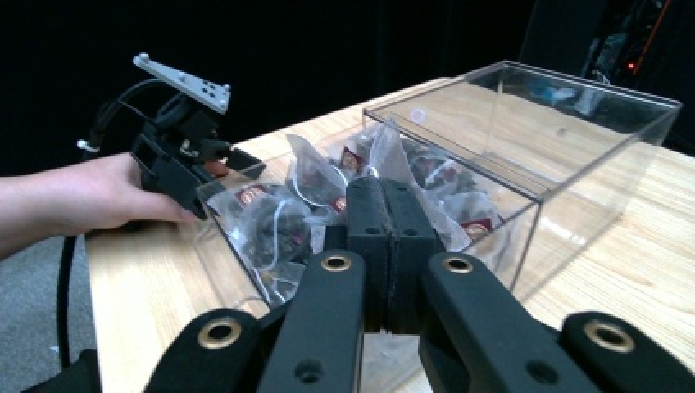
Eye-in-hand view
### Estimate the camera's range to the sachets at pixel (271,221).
~8 inches

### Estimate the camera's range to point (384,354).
~7 inches

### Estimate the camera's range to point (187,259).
~13 inches

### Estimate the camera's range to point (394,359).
~8 inches

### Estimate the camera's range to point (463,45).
~56 inches

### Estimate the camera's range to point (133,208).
~12 inches

